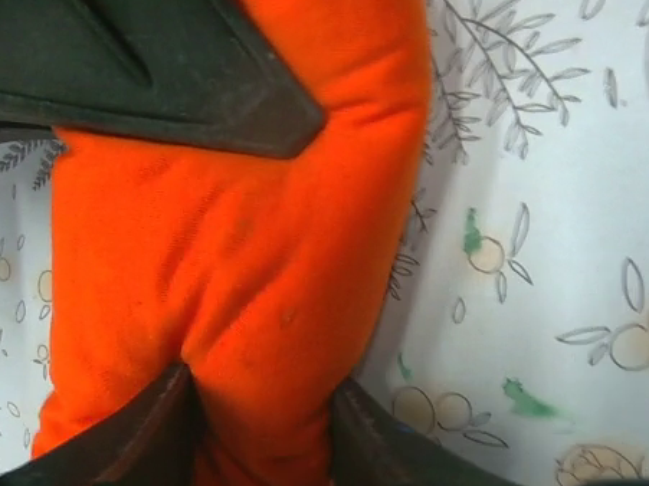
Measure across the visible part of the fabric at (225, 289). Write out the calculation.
Real span ≈ 8.0 cm
Edges: (53, 244), (374, 328)
Apparent span = √((374 − 53)² + (328 − 244)²) = 332 px
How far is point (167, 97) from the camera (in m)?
0.118
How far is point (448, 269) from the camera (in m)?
0.137
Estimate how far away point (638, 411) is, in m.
0.121
